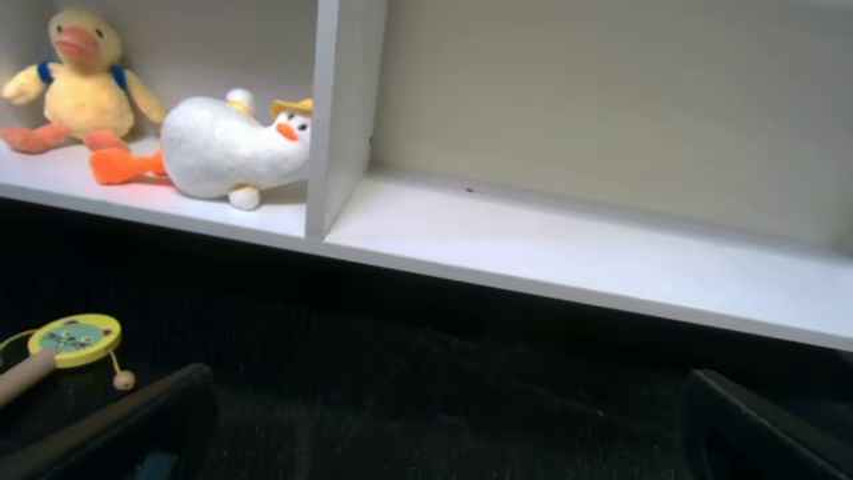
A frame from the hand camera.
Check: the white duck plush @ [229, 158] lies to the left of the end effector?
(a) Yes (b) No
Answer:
(a) Yes
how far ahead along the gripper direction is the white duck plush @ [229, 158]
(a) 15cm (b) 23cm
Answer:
(b) 23cm
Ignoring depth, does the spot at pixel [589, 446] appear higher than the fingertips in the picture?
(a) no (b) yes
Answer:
(a) no
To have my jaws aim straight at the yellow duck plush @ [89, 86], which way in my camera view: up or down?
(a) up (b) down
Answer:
(a) up
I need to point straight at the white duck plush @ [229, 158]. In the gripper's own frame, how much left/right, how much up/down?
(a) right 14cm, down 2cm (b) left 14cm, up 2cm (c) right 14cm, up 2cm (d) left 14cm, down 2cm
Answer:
(d) left 14cm, down 2cm
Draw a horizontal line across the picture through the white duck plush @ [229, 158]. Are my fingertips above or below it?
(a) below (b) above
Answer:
(a) below
